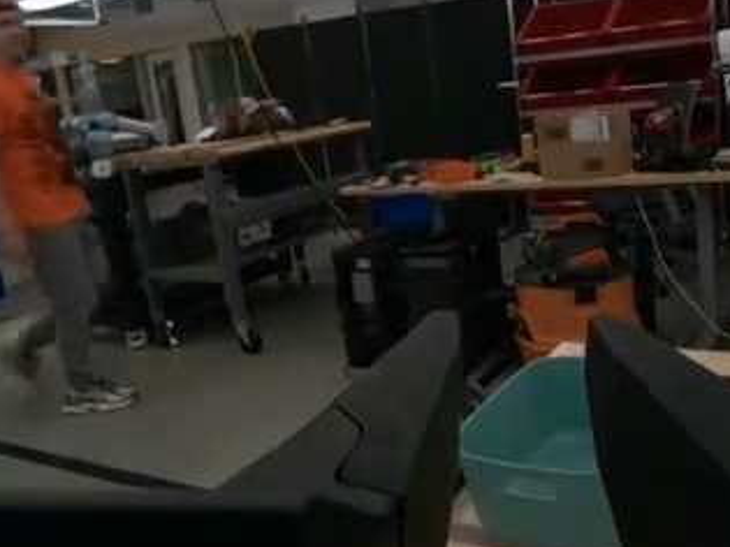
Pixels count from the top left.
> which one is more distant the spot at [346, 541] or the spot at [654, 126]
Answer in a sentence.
That would be the spot at [654, 126].
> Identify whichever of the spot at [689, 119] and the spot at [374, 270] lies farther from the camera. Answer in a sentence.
The spot at [374, 270] is the more distant one.
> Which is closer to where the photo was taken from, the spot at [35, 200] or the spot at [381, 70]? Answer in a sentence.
The spot at [35, 200] is closer to the camera.
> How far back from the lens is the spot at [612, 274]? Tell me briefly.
2.70 m from the camera.
